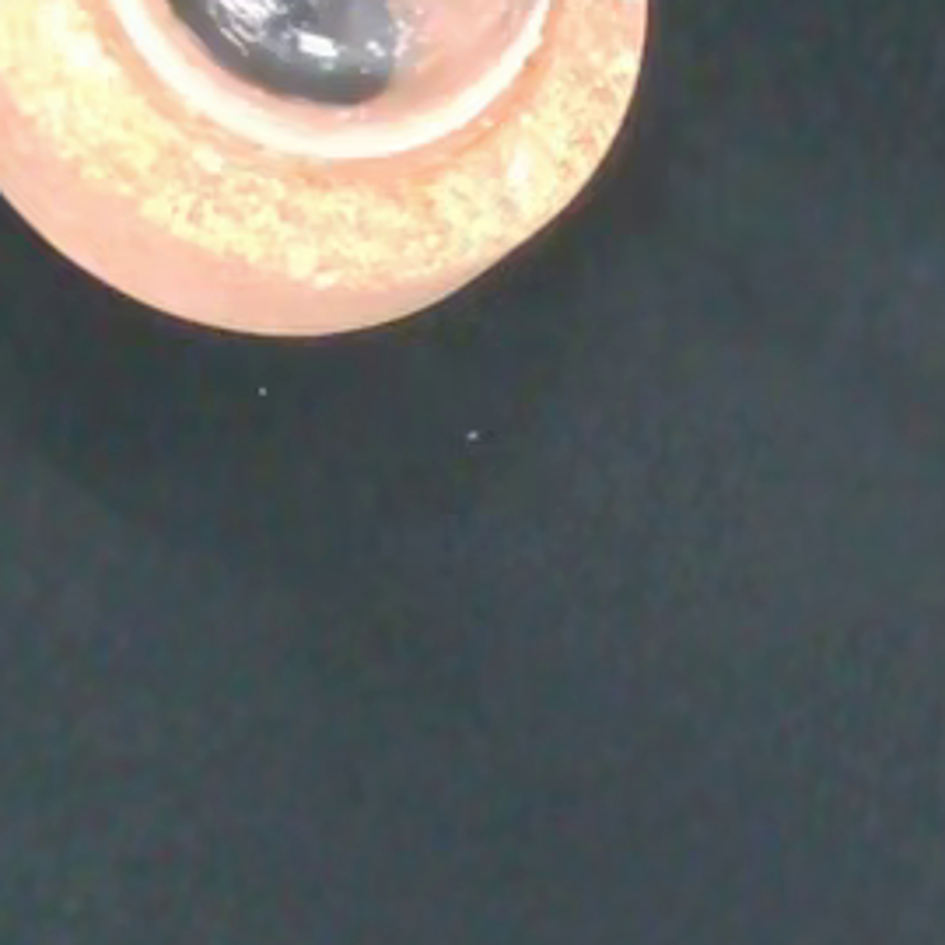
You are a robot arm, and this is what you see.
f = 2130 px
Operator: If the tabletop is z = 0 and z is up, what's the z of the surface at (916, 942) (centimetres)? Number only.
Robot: 0.0
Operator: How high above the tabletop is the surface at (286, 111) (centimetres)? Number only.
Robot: 2.7
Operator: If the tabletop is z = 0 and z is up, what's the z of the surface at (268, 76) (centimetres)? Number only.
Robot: 2.7
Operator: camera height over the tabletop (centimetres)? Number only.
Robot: 26.3
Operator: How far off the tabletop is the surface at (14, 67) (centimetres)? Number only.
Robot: 2.6
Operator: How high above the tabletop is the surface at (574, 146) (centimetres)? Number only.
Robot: 2.9
